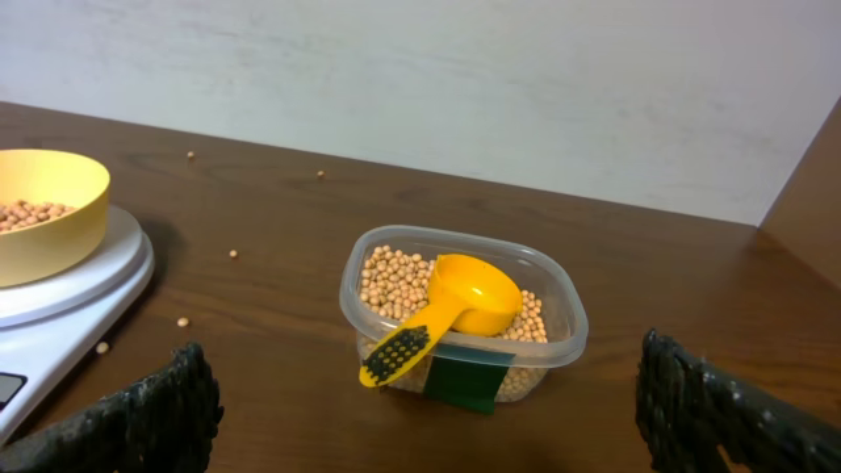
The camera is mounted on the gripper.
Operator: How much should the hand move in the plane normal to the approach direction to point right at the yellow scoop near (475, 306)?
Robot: 3.5 centimeters right and 8.0 centimeters down.
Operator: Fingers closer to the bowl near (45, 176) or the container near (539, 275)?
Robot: The container.
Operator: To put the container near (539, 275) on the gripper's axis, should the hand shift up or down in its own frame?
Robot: Down.
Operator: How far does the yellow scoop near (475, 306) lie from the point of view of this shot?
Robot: 26.5 centimeters.
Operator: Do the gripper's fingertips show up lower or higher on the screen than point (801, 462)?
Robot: Higher.
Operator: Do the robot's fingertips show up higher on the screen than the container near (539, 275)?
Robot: No.
